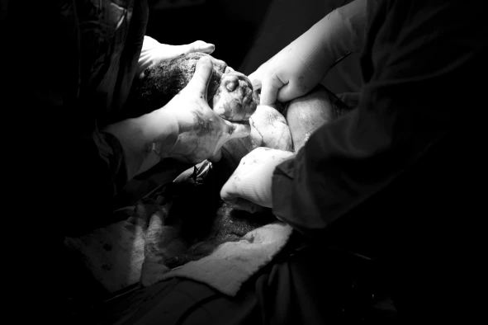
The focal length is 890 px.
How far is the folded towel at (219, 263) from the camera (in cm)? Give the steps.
Endpoints: (141, 279), (289, 238)
Real size ≈ 16.3 cm
Size in pixels = √((289 - 141)² + (279 - 238)²) = 154 px
Depth = focal length × real size / size in pixels = 890 × 16.3 / 154 = 94.2 cm
